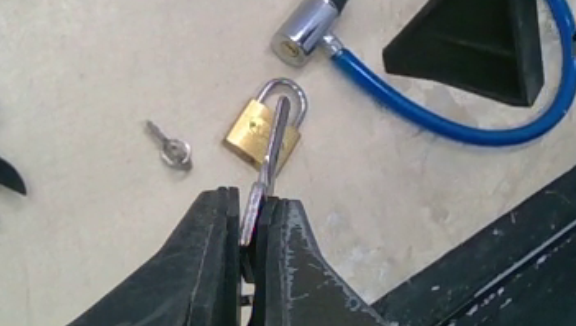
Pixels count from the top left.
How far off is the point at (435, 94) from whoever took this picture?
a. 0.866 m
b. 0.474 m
b
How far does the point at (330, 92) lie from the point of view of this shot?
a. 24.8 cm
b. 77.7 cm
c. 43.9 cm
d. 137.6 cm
c
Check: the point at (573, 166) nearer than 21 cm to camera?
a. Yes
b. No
b
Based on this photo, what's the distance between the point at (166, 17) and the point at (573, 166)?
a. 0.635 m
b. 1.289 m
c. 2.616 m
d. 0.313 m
d
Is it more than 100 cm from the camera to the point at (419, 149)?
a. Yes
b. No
b
